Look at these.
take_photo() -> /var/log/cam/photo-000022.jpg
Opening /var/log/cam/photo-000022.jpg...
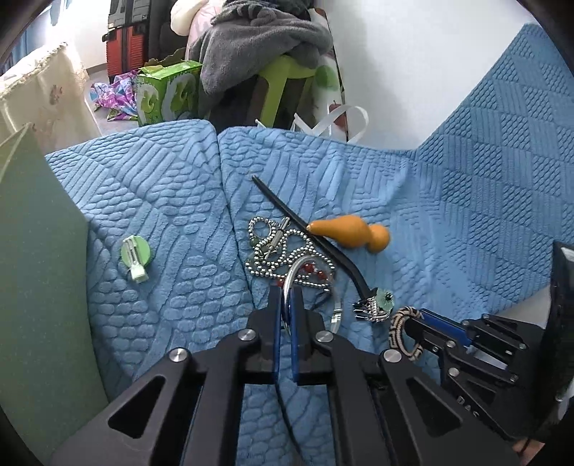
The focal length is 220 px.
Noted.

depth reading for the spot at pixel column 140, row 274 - 12.1cm
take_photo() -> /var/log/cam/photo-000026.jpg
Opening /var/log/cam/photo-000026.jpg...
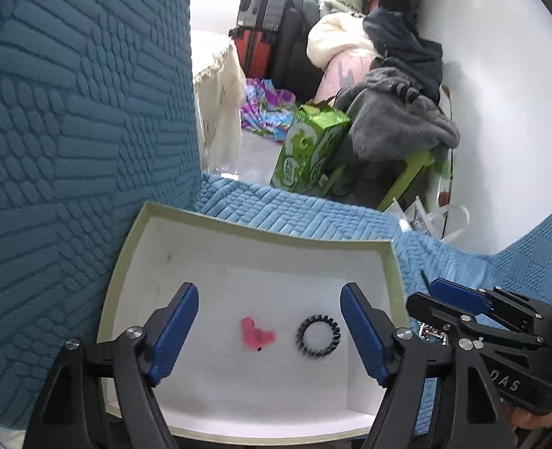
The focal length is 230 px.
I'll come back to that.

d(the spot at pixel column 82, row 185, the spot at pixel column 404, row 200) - 83.6cm
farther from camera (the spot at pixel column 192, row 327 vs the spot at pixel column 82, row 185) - the spot at pixel column 192, row 327
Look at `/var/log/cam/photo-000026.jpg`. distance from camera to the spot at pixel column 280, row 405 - 20.0cm
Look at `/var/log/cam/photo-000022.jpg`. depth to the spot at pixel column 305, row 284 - 16.5cm
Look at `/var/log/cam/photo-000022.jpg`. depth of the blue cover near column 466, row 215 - 28.3cm
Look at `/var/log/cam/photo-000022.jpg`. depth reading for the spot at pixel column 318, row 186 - 22.9cm
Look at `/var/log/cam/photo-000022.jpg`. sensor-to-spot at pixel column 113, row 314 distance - 11.3cm
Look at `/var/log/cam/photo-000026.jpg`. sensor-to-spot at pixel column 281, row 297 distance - 27.1cm
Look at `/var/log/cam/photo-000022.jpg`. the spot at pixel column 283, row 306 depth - 10.9cm
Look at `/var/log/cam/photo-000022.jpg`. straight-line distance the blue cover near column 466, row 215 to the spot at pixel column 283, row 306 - 36.7cm
